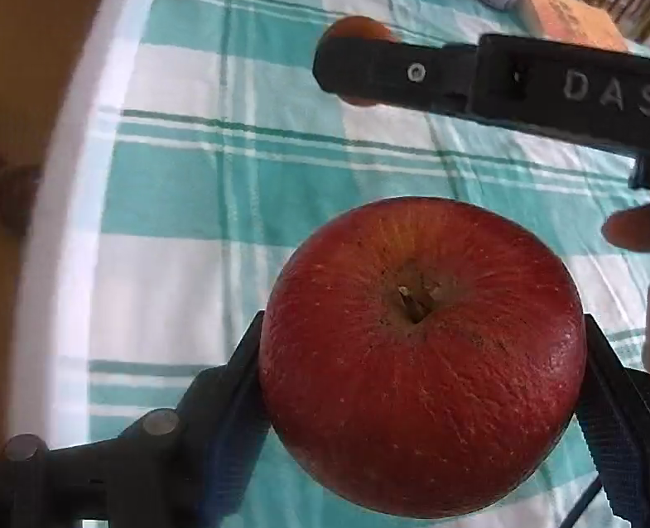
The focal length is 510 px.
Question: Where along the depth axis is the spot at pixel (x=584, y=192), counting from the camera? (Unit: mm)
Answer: I'd say 445mm.

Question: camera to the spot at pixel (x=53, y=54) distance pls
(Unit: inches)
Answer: The depth is 12.6in.

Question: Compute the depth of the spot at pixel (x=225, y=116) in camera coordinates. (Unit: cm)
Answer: Roughly 35.2cm.

